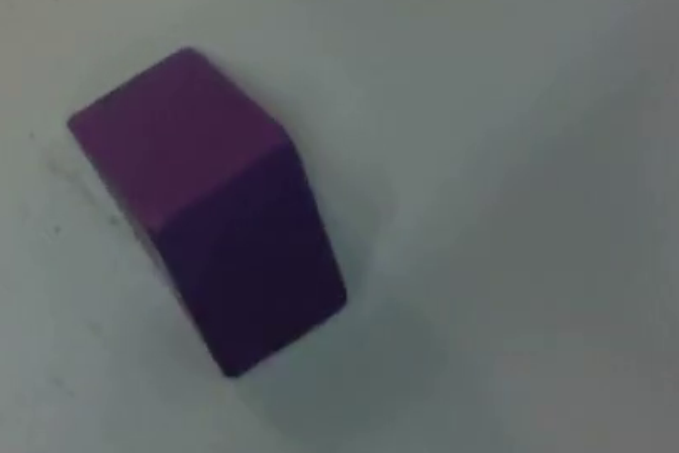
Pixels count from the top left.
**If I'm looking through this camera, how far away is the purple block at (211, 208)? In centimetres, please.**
It's 16.9 centimetres away.

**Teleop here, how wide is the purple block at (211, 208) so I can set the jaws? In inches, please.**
Looks like 1.2 inches.

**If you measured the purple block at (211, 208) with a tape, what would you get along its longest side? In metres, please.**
It's about 0.059 metres long.

